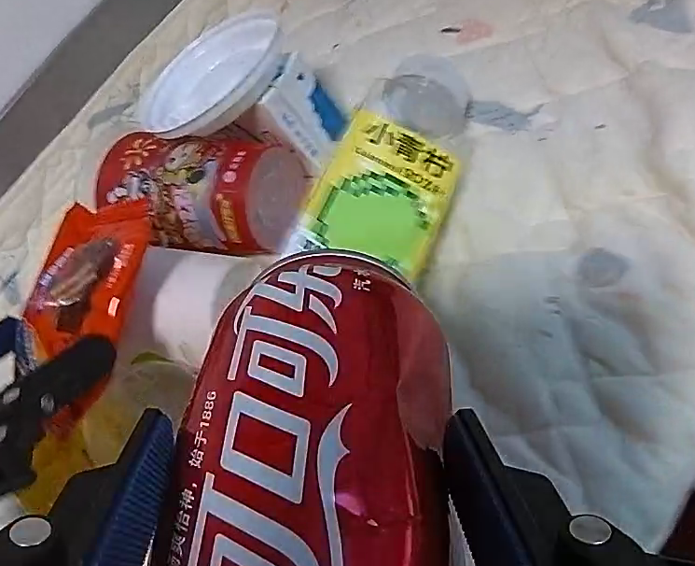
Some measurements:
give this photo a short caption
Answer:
gripper holding a red soda can over assorted packaged items
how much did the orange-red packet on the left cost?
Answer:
can't tell, no price is visible
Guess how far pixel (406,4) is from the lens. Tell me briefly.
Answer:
Looks like 15.5 inches.
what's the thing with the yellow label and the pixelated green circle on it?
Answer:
a clear plastic drink bottle
